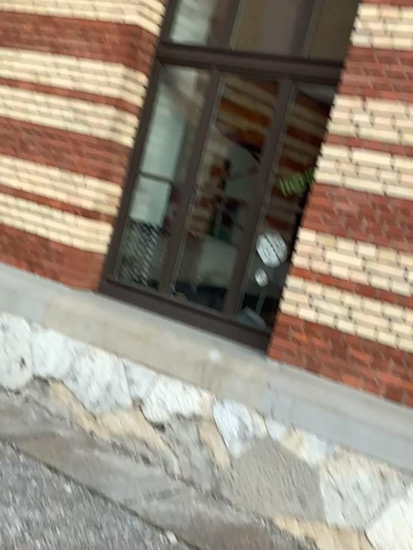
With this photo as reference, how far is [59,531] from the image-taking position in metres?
4.27

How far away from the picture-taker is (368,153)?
4824 millimetres

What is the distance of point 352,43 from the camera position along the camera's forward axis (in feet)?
16.4

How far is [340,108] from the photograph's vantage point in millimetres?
5002

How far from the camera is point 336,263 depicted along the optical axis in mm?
4845

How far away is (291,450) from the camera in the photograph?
4.70m

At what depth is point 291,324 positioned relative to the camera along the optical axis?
16.3ft
